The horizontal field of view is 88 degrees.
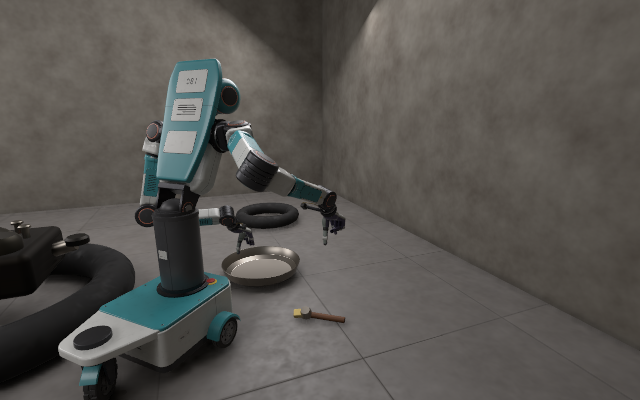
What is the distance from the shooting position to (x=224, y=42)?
3430 millimetres

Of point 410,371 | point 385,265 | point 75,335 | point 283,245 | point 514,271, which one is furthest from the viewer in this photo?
point 283,245

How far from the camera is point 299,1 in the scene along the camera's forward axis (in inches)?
141.96

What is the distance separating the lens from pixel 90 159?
127.33 inches

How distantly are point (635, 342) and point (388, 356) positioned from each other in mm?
960

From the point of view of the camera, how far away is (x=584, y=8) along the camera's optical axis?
1338 mm

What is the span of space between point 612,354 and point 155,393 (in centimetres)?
164.5

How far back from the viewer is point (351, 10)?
122.18 inches

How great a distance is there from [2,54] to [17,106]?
427mm

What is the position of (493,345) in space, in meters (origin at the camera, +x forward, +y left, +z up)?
(1.304, -0.679, -0.570)

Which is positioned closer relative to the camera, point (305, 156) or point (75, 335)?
point (75, 335)

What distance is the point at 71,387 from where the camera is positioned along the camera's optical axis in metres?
1.107

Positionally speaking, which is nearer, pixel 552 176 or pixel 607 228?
pixel 607 228

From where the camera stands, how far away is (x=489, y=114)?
180.1 cm

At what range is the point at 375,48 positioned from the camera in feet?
9.135

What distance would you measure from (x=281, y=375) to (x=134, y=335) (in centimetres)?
49.6

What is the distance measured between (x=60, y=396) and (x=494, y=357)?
4.904 feet

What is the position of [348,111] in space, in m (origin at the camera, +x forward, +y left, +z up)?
(3.349, -0.287, 0.890)

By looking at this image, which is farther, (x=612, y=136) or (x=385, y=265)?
(x=385, y=265)

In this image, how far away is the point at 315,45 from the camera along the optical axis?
148.62 inches

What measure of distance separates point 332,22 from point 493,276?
2945mm

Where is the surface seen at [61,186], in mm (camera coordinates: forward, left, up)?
(3198, 2483, 130)

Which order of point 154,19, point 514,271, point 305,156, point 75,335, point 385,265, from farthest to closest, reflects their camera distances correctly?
point 305,156 > point 154,19 > point 385,265 > point 514,271 > point 75,335
